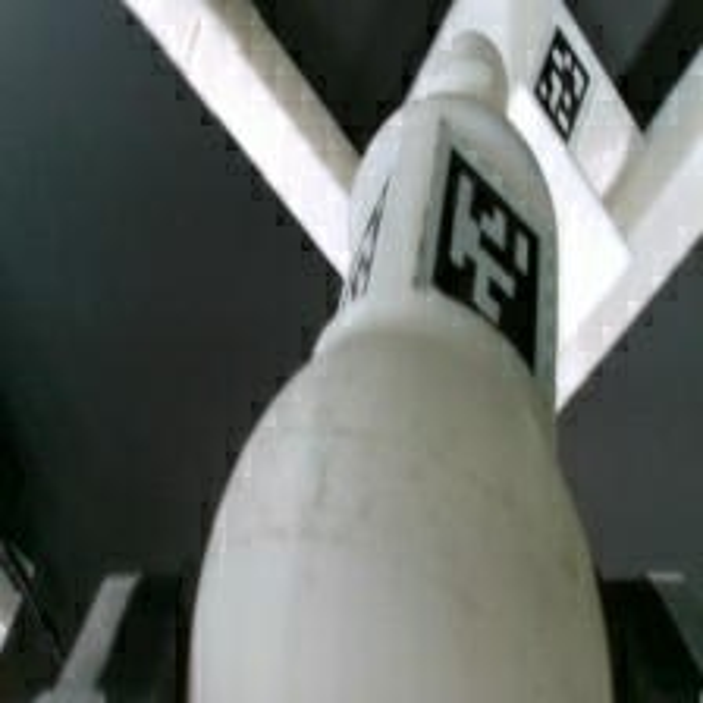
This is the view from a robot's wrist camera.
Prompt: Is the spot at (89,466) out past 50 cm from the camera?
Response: no

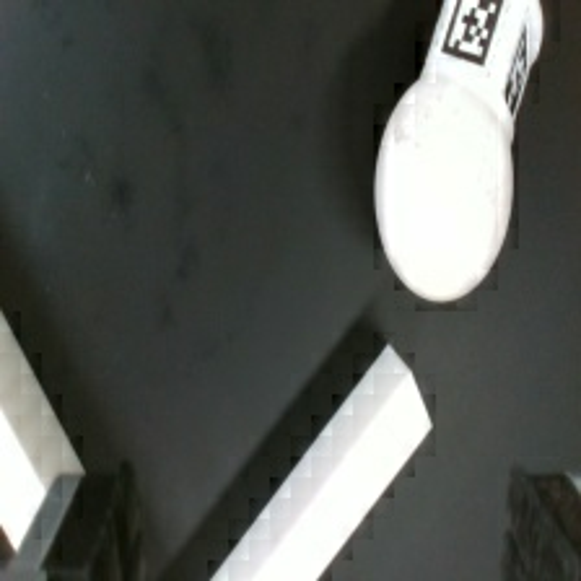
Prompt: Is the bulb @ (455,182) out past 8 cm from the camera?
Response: yes

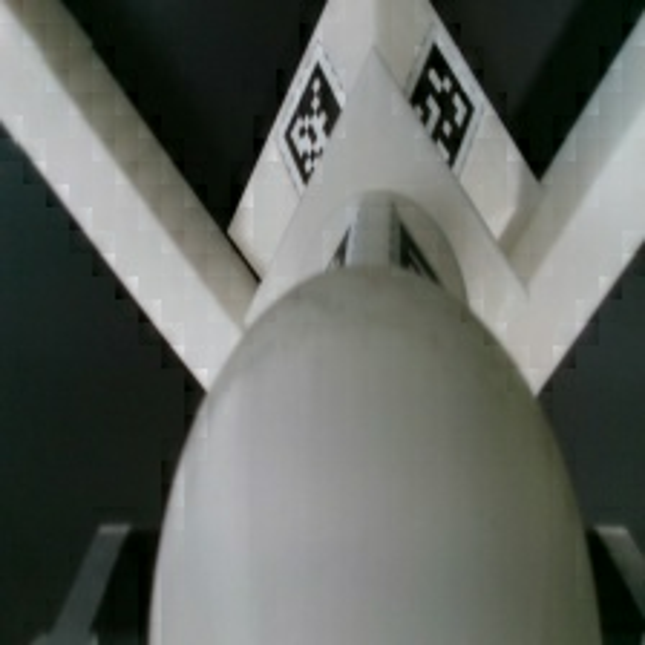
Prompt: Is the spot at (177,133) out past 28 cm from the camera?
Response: no

